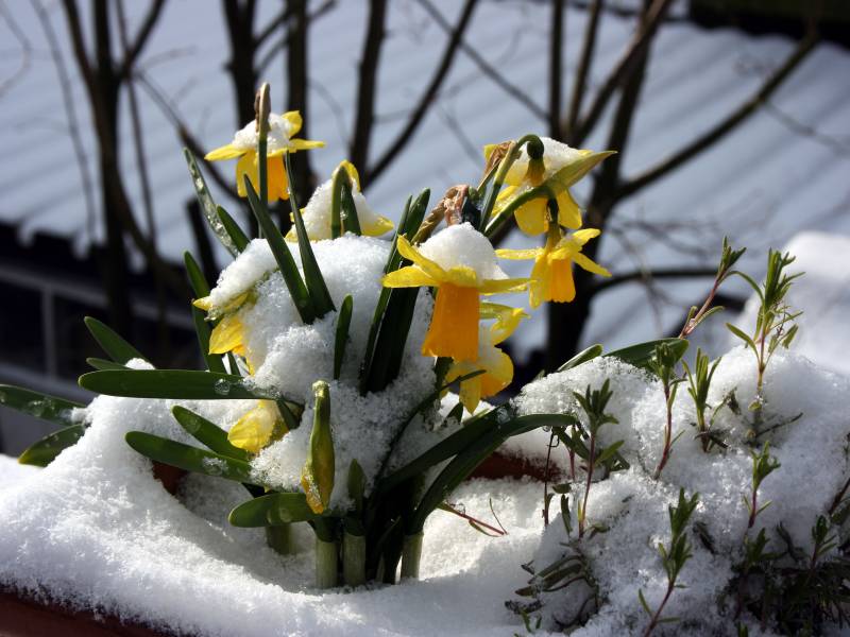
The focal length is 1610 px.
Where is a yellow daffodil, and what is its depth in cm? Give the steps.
Pixel: (454, 286)
Opposite edges: (449, 226), (458, 360)
Apparent size = √((458 − 449)² + (360 − 226)²) = 134 px
True size ≈ 4.3 cm
Distance from the camera = focal length × true size ÷ apparent size = 1610 × 4.3 ÷ 134 = 51.7 cm
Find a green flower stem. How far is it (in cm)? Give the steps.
Pixel: (504, 172)
Opposite edges: (479, 228), (532, 135)
Apparent size = √((532 − 479)² + (228 − 135)²) = 107 px
True size ≈ 3.7 cm
Distance from the camera = focal length × true size ÷ apparent size = 1610 × 3.7 ÷ 107 = 55.7 cm
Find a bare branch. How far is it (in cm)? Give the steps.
Pixel: (723, 124)
Opposite edges: (618, 196), (816, 41)
Apparent size = √((816 − 618)² + (196 − 41)²) = 251 px
True size ≈ 21.2 cm
Distance from the camera = focal length × true size ÷ apparent size = 1610 × 21.2 ÷ 251 = 136.0 cm
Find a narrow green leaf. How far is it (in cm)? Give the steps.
Pixel: (169, 384)
Opposite edges: (80, 380), (290, 401)
Apparent size = √((290 − 80)² + (401 − 380)²) = 211 px
True size ≈ 7.1 cm
Distance from the camera = focal length × true size ÷ apparent size = 1610 × 7.1 ÷ 211 = 54.2 cm
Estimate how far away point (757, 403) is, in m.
0.55
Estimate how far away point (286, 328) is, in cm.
55.3
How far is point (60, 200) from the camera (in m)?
1.74
